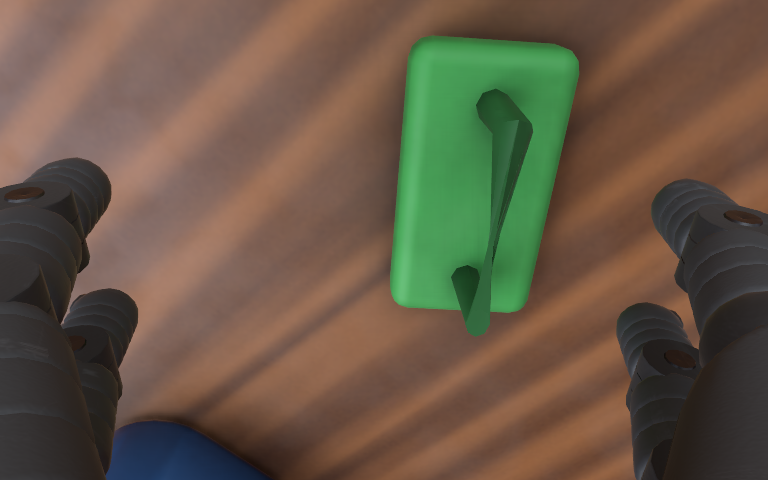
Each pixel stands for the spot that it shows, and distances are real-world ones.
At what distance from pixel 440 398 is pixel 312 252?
108 millimetres

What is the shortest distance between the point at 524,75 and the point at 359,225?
0.093 m

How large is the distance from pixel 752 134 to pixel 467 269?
0.420ft

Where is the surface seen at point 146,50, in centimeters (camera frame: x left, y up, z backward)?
(8.9, 7.1, -19.5)

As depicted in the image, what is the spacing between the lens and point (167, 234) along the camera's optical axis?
0.756 feet

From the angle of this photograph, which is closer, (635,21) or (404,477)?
(635,21)

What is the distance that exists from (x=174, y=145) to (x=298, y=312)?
0.094 meters

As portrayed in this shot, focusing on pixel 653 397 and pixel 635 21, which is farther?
pixel 635 21

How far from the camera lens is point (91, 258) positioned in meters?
0.236

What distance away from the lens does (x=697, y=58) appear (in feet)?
0.646

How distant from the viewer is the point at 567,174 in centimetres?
21.8

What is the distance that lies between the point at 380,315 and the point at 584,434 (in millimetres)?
139

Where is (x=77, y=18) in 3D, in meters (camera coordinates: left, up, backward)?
(0.112, 0.081, -0.190)

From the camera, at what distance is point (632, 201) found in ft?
0.735

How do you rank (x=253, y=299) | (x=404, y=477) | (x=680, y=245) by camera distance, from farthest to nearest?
(x=404, y=477) > (x=253, y=299) > (x=680, y=245)

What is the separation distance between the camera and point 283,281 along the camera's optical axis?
24.2 cm

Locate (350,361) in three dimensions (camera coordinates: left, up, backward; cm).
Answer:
(1.7, -6.2, -26.4)

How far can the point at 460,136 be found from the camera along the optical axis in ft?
0.610

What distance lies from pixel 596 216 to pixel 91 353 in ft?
0.645

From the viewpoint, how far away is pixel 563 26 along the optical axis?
19.2 cm

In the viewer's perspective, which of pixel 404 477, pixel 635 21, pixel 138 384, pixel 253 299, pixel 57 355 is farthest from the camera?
pixel 404 477

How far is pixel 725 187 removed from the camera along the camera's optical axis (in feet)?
0.726

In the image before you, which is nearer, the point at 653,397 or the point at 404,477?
the point at 653,397
